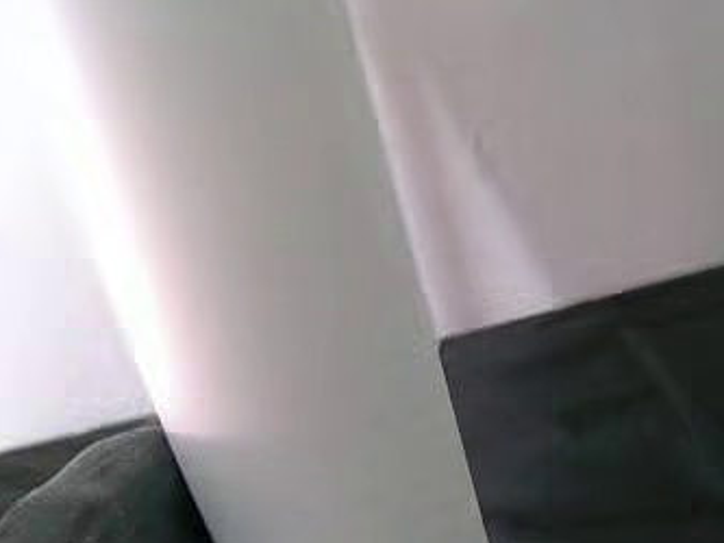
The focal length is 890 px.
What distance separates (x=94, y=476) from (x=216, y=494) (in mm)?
11

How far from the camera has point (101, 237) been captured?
8.1 cm

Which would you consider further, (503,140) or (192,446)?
(503,140)

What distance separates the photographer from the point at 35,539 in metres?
0.069

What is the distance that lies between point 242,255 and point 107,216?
13mm

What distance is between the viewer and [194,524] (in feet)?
0.286

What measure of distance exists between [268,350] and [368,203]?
0.016 meters

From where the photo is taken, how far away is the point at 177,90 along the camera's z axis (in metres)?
0.074

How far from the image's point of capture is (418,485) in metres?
0.083

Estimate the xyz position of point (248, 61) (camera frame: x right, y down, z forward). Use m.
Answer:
(-0.009, -0.017, 0.074)

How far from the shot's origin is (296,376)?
7.7 centimetres

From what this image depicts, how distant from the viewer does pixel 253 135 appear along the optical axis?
0.245ft

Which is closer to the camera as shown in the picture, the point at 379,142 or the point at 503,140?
the point at 379,142

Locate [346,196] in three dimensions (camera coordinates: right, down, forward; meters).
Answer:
(-0.001, -0.006, 0.078)

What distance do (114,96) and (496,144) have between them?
0.578 m

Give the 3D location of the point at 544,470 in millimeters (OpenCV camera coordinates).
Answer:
(72, 78, 336)

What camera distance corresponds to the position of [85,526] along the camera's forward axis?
2.78 inches

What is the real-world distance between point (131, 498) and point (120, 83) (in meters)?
0.035

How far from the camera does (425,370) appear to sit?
0.085m

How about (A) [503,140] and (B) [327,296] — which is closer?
(B) [327,296]
